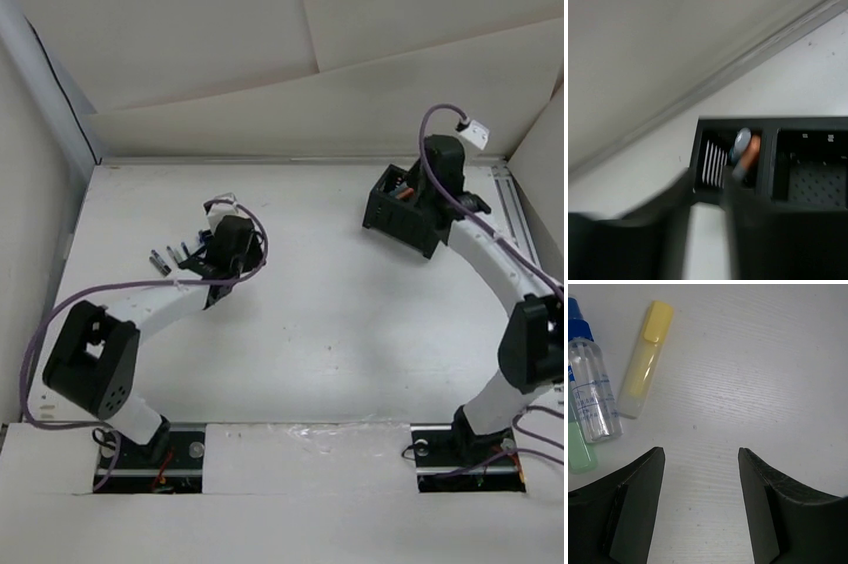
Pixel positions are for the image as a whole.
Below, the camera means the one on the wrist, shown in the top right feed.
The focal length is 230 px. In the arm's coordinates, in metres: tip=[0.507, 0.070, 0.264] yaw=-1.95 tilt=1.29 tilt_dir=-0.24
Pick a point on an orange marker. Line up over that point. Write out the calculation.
Orange marker: at (750, 152)
Where the gripper would land: (779, 206)
Error right in the picture ≈ -0.006 m
Error up in the picture ≈ 0.052 m
Picture right, in the arm's axes = (cos(yaw), sin(yaw)) = (cos(-1.95), sin(-1.95)) = (-0.370, -0.929)
Picture up, in the arm's axes = (-sin(yaw), cos(yaw)) = (0.929, -0.370)
Move = error right × picture right + error up × picture up = -0.006 × (-0.370, -0.929) + 0.052 × (0.929, -0.370) = (0.051, -0.014) m
Target = tip + move = (0.507, 0.070) + (0.051, -0.014) = (0.558, 0.056) m
Distance to move = √(0.051² + (-0.014)²) = 0.053 m
Lined up to begin with (within 0.02 m)? 0.053 ≥ 0.02, so no
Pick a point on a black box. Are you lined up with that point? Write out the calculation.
Black box: at (808, 121)
Where the gripper would land: (779, 206)
Error right in the picture ≈ 0.063 m
Error up in the picture ≈ 0.069 m
Picture right, in the arm's axes = (cos(yaw), sin(yaw)) = (cos(-1.95), sin(-1.95)) = (-0.370, -0.929)
Picture up, in the arm's axes = (-sin(yaw), cos(yaw)) = (0.929, -0.370)
Move = error right × picture right + error up × picture up = 0.063 × (-0.370, -0.929) + 0.069 × (0.929, -0.370) = (0.041, -0.084) m
Target = tip + move = (0.507, 0.070) + (0.041, -0.084) = (0.548, -0.014) m
Distance to move = √(0.041² + (-0.084)²) = 0.093 m
Lined up (within 0.02 m)? 0.093 ≥ 0.02, so no
